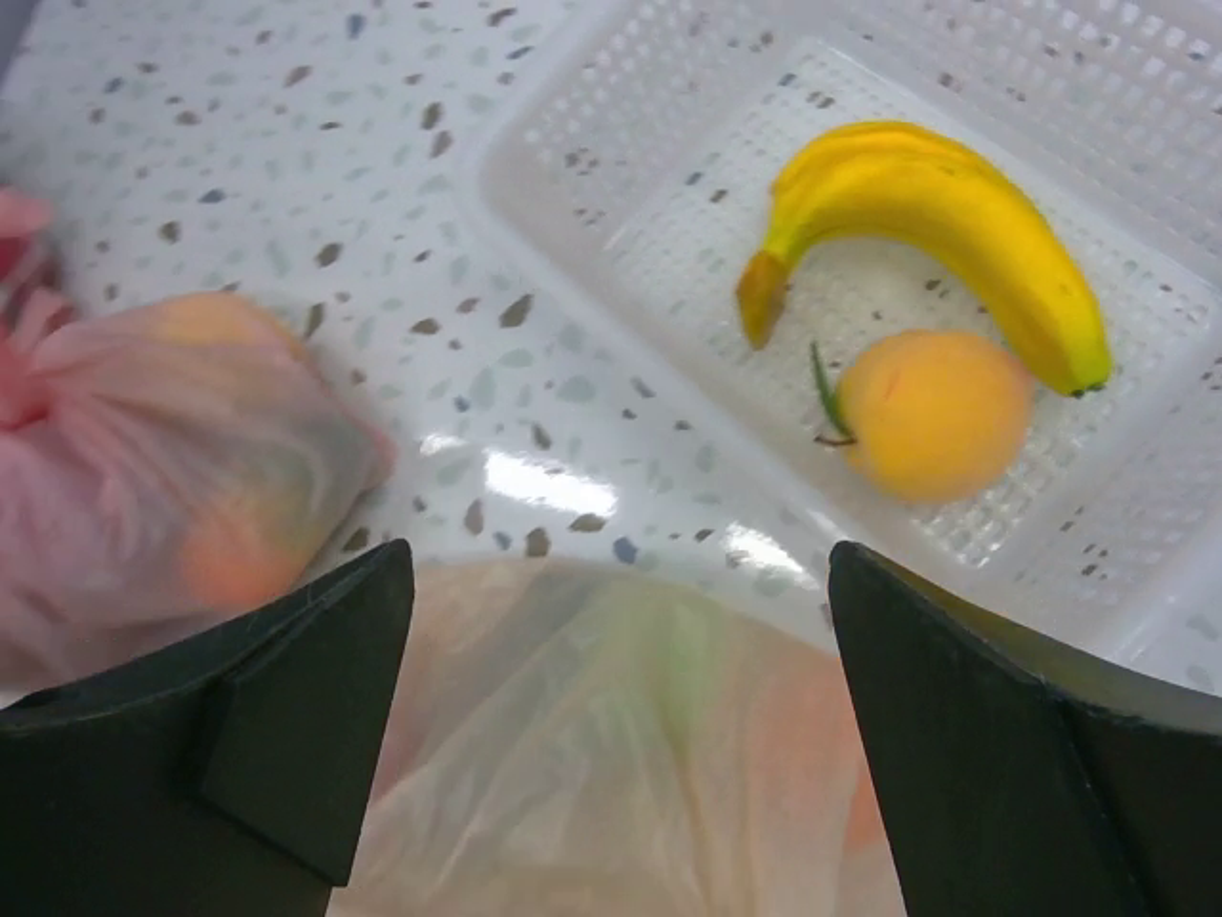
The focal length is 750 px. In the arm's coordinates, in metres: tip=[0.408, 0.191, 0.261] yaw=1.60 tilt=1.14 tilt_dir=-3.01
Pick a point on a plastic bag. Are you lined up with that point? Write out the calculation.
Plastic bag: at (608, 746)
Where the gripper would land if lowered vertically: (712, 614)
Error right in the picture ≈ -0.041 m
Error up in the picture ≈ -0.051 m
Picture right, in the arm's axes = (cos(yaw), sin(yaw)) = (cos(1.60), sin(1.60)) = (-0.029, 1.000)
Picture up, in the arm's axes = (-sin(yaw), cos(yaw)) = (-1.000, -0.029)
Move = error right × picture right + error up × picture up = -0.041 × (-0.029, 1.000) + (-0.051) × (-1.000, -0.029) = (0.052, -0.040) m
Goal = tip + move = (0.408, 0.191) + (0.052, -0.040) = (0.460, 0.151) m
Distance to move = √(0.052² + (-0.040)²) = 0.066 m
Lined up (within 0.02 m)? 0.066 ≥ 0.02, so no
